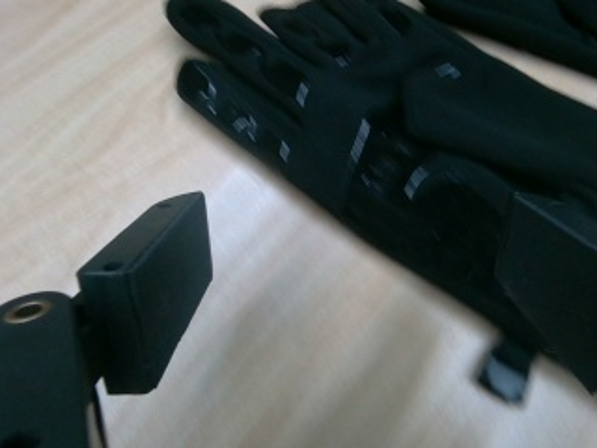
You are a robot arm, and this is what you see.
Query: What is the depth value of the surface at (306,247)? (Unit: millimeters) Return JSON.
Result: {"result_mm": 130}
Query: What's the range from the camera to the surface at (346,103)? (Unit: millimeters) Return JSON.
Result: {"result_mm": 145}
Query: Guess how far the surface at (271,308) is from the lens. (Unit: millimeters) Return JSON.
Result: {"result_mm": 122}
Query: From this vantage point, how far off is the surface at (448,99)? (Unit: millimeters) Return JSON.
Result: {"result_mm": 149}
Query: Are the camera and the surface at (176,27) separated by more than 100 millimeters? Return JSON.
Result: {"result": true}
